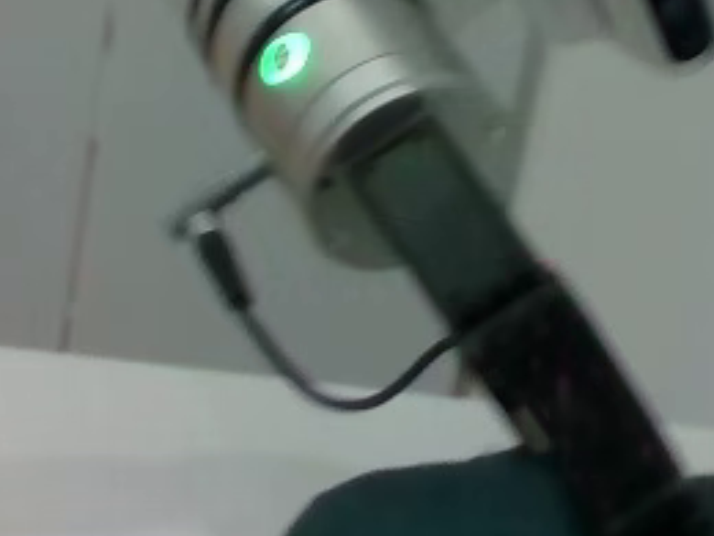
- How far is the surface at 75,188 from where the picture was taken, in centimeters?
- 147.5 cm.
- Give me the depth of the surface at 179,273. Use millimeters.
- 1504 mm.
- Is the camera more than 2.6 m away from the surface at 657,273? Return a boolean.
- False
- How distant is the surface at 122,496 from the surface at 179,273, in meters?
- 0.819 m.
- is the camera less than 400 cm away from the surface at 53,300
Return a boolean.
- True
